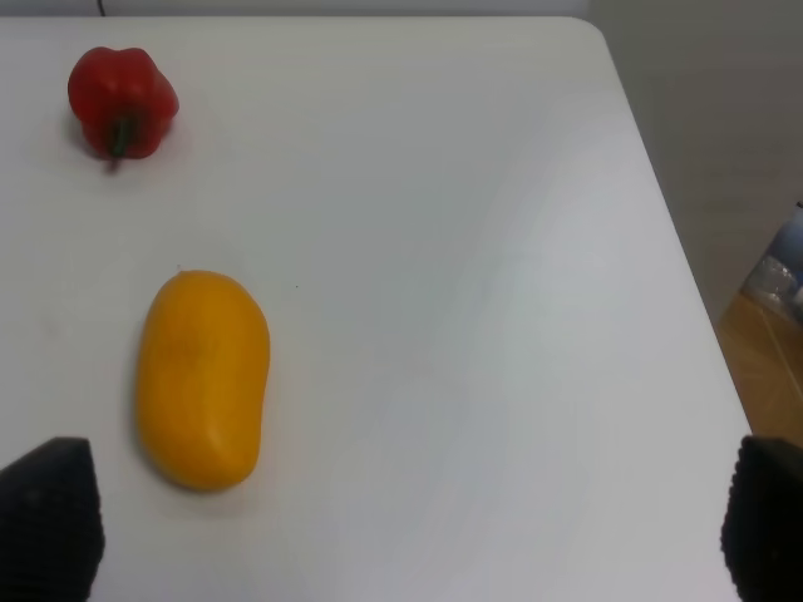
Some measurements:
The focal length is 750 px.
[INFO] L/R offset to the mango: 9.9 centimetres to the left.
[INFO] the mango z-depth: 37.4 centimetres.
